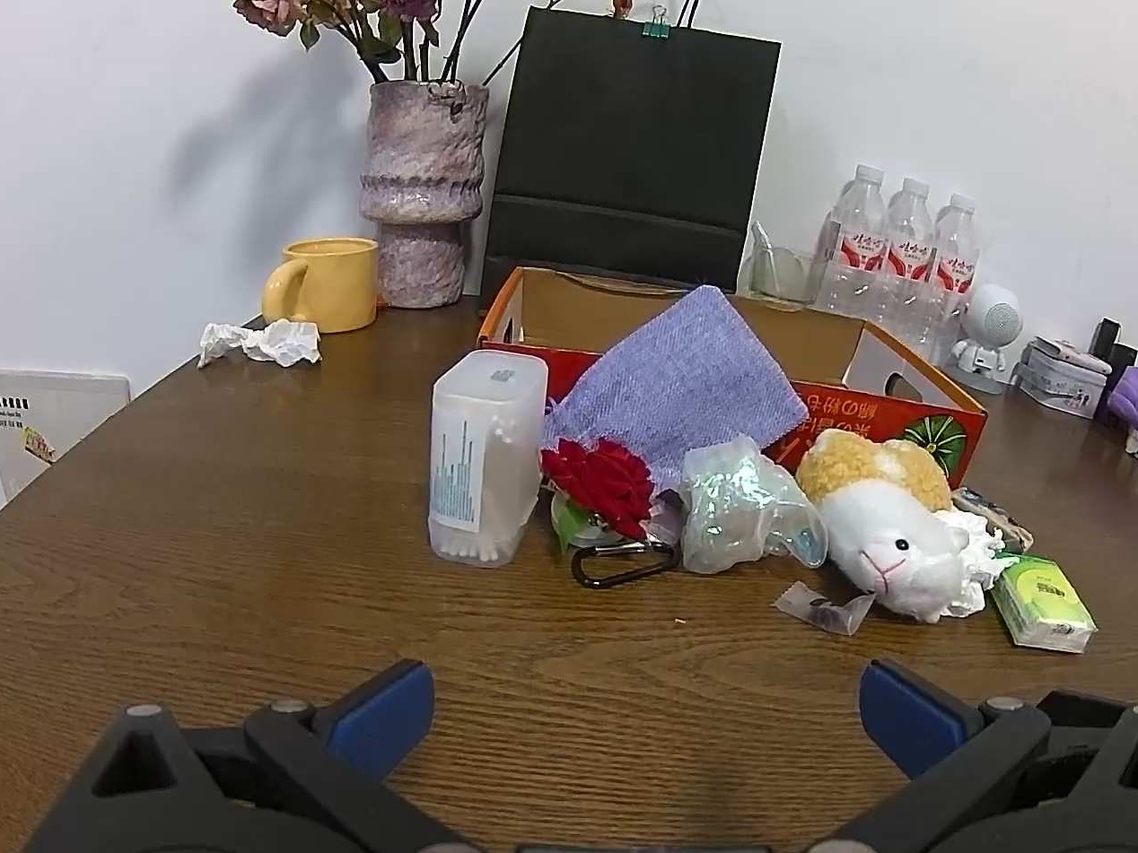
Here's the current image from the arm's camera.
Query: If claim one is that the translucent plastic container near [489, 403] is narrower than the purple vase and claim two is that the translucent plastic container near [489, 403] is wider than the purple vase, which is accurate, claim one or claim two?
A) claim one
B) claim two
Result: A
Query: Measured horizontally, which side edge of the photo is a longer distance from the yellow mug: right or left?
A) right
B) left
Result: A
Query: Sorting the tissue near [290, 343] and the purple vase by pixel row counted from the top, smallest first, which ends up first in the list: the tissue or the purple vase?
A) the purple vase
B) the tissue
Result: A
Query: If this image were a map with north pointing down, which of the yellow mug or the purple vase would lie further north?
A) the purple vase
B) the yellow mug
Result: B
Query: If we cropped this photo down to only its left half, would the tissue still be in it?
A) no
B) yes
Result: B
